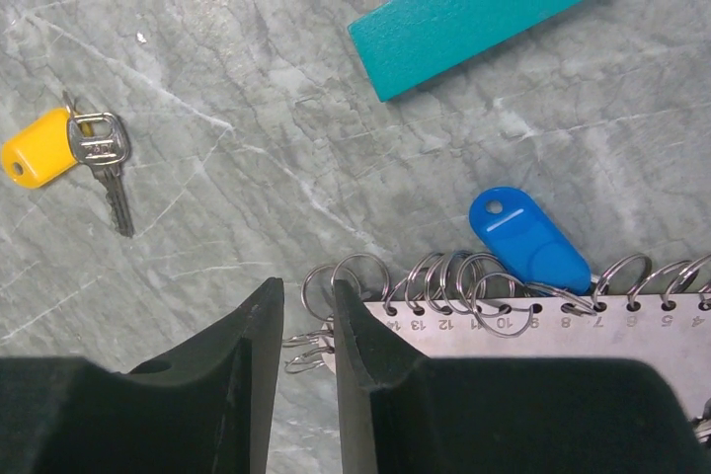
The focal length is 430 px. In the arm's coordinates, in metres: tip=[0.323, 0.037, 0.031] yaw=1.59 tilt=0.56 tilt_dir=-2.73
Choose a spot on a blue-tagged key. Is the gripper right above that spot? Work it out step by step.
Blue-tagged key: at (513, 226)
Where the gripper would land: (322, 259)
Offset right in the picture ~ 0.067 m
Offset up in the picture ~ 0.022 m
Picture right, in the arm's axes = (cos(yaw), sin(yaw)) = (cos(1.59), sin(1.59)) = (-0.019, 1.000)
Picture up, in the arm's axes = (-sin(yaw), cos(yaw)) = (-1.000, -0.019)
Move = offset right * picture right + offset up * picture up = 0.067 * (-0.019, 1.000) + 0.022 * (-1.000, -0.019) = (-0.023, 0.067) m
Goal = tip + move = (0.323, 0.037) + (-0.023, 0.067) = (0.300, 0.104) m
Length of the move = sqrt((-0.023)**2 + 0.067**2) = 0.071 m
Lined up (within 0.02 m)? 0.071 >= 0.02, so no
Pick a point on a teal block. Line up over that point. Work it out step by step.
Teal block: at (417, 37)
Where the gripper would land: (322, 259)
Offset right in the picture ~ 0.033 m
Offset up in the picture ~ 0.079 m
Picture right, in the arm's axes = (cos(yaw), sin(yaw)) = (cos(1.59), sin(1.59)) = (-0.019, 1.000)
Picture up, in the arm's axes = (-sin(yaw), cos(yaw)) = (-1.000, -0.019)
Move = offset right * picture right + offset up * picture up = 0.033 * (-0.019, 1.000) + 0.079 * (-1.000, -0.019) = (-0.080, 0.031) m
Goal = tip + move = (0.323, 0.037) + (-0.080, 0.031) = (0.243, 0.068) m
Length of the move = sqrt((-0.080)**2 + 0.031**2) = 0.086 m
Lined up before the move (within 0.02 m)? 0.086 >= 0.02, so no
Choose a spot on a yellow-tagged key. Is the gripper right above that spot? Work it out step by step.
Yellow-tagged key: at (36, 155)
Where the gripper would land: (322, 259)
Offset right in the picture ~ -0.124 m
Offset up in the picture ~ 0.037 m
Picture right, in the arm's axes = (cos(yaw), sin(yaw)) = (cos(1.59), sin(1.59)) = (-0.019, 1.000)
Picture up, in the arm's axes = (-sin(yaw), cos(yaw)) = (-1.000, -0.019)
Move = offset right * picture right + offset up * picture up = -0.124 * (-0.019, 1.000) + 0.037 * (-1.000, -0.019) = (-0.035, -0.125) m
Goal = tip + move = (0.323, 0.037) + (-0.035, -0.125) = (0.288, -0.088) m
Length of the move = sqrt((-0.035)**2 + (-0.125)**2) = 0.130 m
Lined up (within 0.02 m)? 0.130 >= 0.02, so no
